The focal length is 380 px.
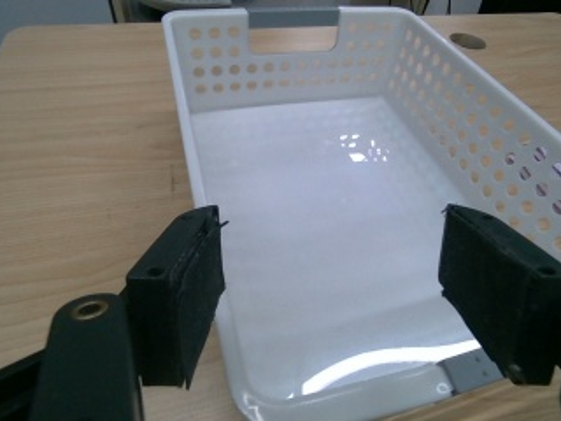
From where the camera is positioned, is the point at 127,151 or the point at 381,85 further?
the point at 381,85

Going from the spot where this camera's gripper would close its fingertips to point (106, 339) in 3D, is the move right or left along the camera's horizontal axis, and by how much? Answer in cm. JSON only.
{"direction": "left", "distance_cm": 4.0}

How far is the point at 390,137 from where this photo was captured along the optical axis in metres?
0.334

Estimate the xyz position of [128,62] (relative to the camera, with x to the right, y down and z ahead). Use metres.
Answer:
(-0.155, -0.152, 0.393)

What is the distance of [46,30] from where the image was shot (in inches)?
16.89

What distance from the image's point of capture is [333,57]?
340mm

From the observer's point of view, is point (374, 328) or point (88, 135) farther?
point (88, 135)

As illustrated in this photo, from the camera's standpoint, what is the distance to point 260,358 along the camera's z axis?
198 millimetres

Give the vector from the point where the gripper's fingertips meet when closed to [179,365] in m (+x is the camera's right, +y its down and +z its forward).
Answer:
(-0.032, 0.022, -0.041)

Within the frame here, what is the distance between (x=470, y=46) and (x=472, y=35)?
38 millimetres

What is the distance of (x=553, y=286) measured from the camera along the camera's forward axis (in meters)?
0.066

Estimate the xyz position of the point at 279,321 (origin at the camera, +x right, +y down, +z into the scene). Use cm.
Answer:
(0.0, 6.2, 21.3)

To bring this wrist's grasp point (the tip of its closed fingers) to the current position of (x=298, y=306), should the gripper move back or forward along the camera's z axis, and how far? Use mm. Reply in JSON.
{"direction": "forward", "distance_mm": 107}

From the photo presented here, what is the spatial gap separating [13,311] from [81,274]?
37 millimetres

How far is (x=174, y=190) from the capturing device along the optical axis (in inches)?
10.89

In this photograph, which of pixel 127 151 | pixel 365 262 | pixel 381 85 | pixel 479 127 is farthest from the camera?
pixel 381 85

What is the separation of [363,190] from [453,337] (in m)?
0.121

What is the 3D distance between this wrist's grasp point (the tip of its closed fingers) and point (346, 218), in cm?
15.8

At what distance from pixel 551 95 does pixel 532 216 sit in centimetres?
27.3

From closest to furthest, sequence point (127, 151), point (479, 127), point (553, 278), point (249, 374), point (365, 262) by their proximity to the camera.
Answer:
point (553, 278) < point (249, 374) < point (365, 262) < point (479, 127) < point (127, 151)

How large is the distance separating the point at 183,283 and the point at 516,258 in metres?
0.064

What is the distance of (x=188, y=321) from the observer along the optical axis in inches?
2.99

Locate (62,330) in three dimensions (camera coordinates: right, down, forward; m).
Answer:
(-0.035, 0.019, 0.062)

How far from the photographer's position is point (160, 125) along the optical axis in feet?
1.071

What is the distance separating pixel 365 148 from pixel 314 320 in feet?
0.544

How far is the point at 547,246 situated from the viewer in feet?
0.735

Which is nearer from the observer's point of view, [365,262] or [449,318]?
[449,318]
